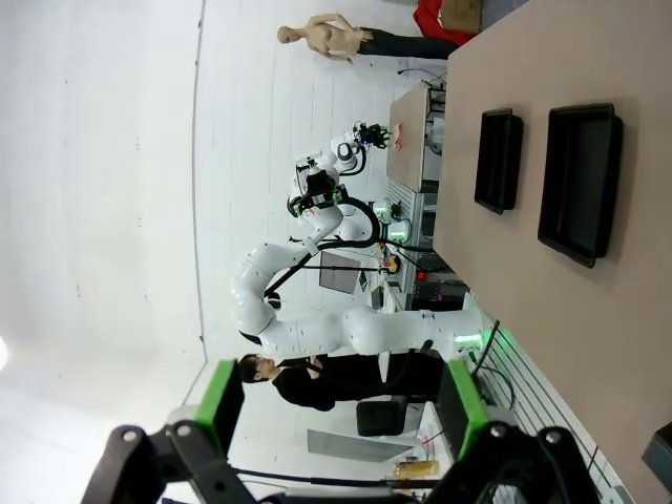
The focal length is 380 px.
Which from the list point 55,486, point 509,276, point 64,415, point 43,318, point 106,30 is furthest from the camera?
point 43,318

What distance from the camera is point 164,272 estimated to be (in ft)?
11.552

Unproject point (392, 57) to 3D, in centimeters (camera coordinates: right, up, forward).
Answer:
(52.9, 193.4, 314.9)

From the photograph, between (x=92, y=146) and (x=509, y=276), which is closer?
(x=509, y=276)

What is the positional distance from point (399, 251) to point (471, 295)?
1.080 metres

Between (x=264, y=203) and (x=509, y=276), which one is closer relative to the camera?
(x=509, y=276)

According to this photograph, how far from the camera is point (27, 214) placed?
10.366 feet

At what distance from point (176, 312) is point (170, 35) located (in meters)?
2.806

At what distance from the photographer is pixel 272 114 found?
321.9 cm

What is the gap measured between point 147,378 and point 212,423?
12.835ft

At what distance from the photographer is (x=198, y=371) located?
3630mm

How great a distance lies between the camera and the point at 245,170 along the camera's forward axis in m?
3.340

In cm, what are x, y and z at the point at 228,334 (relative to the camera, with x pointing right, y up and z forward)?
(-113.1, -75.8, 378.3)

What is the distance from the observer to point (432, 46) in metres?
2.797

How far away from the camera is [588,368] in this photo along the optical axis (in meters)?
0.380

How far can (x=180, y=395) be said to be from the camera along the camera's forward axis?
322.7 centimetres

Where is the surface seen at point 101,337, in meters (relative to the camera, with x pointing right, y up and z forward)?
(-2.681, -0.860, 3.643)

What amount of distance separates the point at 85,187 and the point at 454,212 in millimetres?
3693

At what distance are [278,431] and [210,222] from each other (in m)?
2.030

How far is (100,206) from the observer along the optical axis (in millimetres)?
3261

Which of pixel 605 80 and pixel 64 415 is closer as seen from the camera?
pixel 605 80

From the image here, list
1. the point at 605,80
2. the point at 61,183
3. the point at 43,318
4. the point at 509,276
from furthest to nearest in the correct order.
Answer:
the point at 43,318 > the point at 61,183 > the point at 509,276 > the point at 605,80

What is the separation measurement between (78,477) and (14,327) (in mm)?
2769
